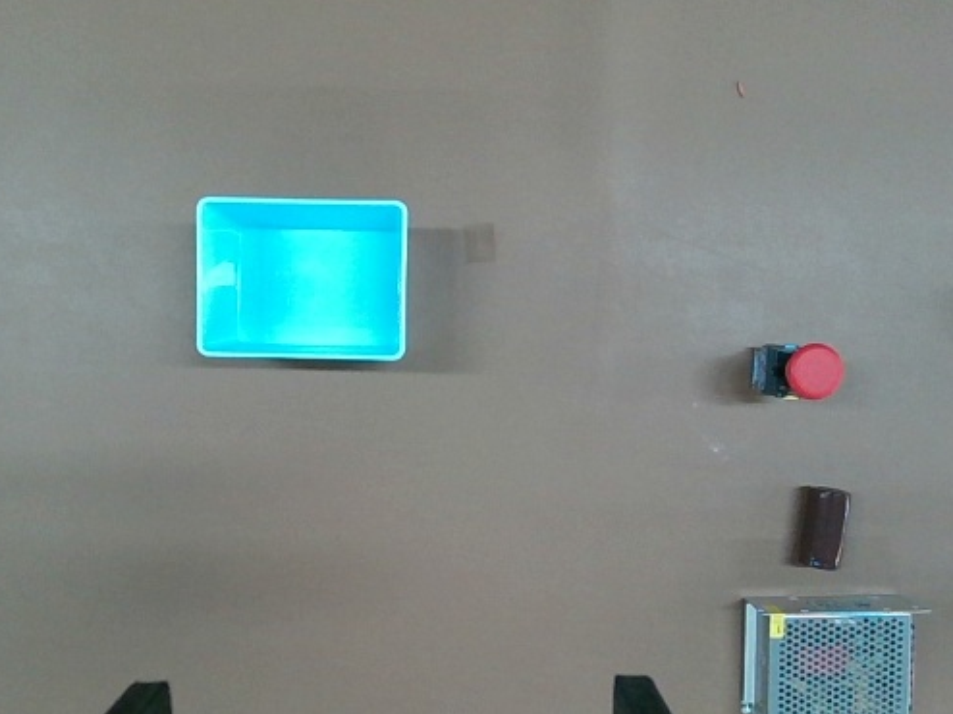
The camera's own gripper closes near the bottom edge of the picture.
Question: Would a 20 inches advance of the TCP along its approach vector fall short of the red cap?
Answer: No

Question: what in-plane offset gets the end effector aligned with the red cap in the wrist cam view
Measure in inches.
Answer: 10.3 inches right / 2.4 inches up

